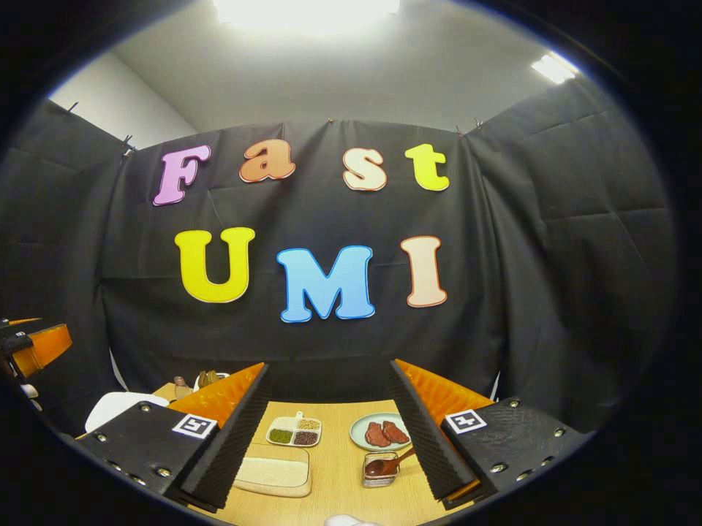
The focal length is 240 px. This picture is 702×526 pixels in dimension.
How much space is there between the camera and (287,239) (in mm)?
846

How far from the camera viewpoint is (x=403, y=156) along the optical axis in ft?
3.206

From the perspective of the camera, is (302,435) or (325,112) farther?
(325,112)

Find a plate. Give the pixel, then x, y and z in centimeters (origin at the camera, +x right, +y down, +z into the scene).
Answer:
[378, 432], at (9.8, 55.8, 51.3)

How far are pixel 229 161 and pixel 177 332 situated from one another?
2.847 feet

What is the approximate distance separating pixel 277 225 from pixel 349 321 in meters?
0.487

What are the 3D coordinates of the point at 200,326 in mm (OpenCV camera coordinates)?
(-584, 287, 758)

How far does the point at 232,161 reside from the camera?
83.8cm

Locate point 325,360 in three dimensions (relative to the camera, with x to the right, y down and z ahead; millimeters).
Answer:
(-88, 418, 819)

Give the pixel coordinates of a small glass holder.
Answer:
(379,481)

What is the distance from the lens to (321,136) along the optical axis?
0.918m

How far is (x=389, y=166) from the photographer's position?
0.956m

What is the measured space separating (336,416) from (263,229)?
81.0 centimetres

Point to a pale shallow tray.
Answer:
(273,473)

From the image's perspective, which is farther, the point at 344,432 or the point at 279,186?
the point at 279,186

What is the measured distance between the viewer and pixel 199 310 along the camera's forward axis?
76.4 centimetres

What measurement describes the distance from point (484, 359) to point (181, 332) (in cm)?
126.9

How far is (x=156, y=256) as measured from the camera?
738 mm

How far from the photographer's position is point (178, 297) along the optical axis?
29.58 inches

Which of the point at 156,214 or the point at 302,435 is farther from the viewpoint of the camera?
the point at 156,214

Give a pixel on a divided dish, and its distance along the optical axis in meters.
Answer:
(295,432), 0.515 meters
